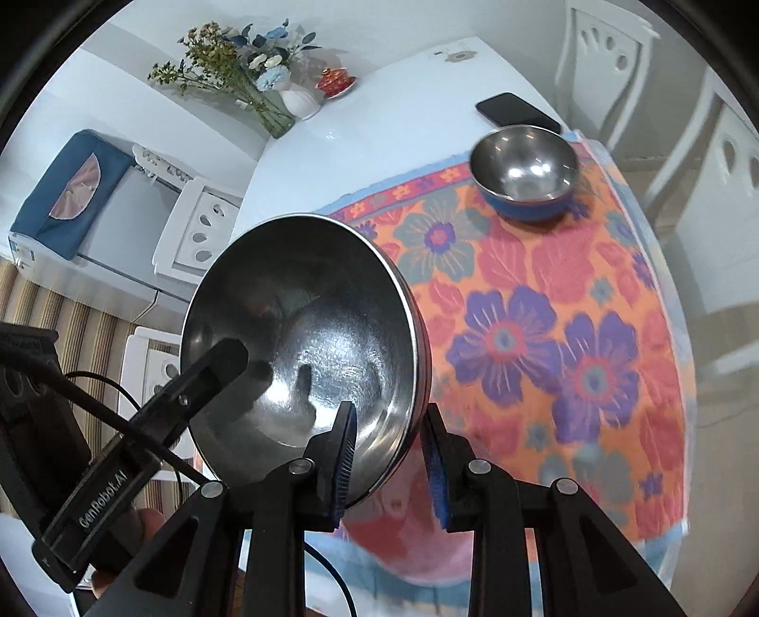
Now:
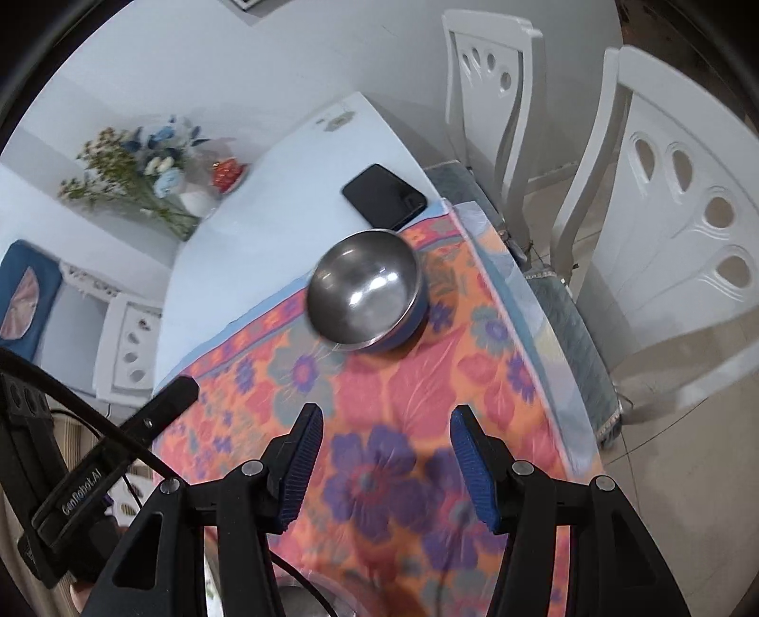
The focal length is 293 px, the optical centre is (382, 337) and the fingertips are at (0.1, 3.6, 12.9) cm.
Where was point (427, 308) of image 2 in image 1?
[569, 201]
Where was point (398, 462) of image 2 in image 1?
[538, 321]
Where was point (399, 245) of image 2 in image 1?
[560, 143]
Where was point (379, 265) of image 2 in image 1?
[536, 154]
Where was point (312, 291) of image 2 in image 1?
[476, 157]
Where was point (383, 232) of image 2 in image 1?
[545, 131]
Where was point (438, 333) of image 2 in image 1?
[578, 221]
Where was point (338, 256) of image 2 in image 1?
[503, 137]
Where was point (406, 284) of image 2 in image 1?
[559, 173]
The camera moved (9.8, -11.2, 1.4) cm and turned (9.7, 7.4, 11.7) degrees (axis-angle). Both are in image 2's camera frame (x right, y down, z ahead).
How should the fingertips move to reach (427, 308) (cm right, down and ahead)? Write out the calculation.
Match in image 1: (569, 201)
Lens distortion: too large to triangulate
Estimated depth ≈ 28.8 cm
Right of the camera ≈ 4.6 cm
Down from the camera ≈ -2.8 cm
Offset = (right, down, depth) - fingertips = (4.6, -2.8, 28.8) - (0.1, 3.6, 12.9) = (4.5, -6.4, 15.9) cm
Would closing now pinch that exact spot? no
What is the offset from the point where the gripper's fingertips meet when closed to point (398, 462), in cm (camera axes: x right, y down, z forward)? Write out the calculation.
Match in image 1: (538, 321)
Lens distortion: too large to triangulate
Estimated depth ≈ 25.1 cm
Right of the camera ≈ 1.5 cm
Down from the camera ≈ 11.5 cm
Offset = (right, down, depth) - fingertips = (1.5, 11.5, 25.1) - (0.1, 3.6, 12.9) = (1.4, 7.9, 12.2) cm
Would closing now pinch that exact spot? no
